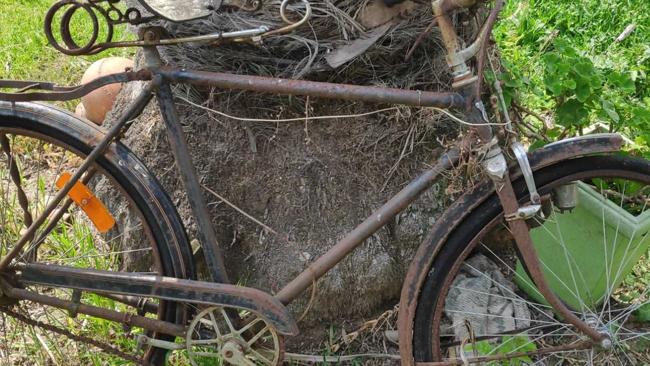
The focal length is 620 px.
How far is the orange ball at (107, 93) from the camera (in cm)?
288.1
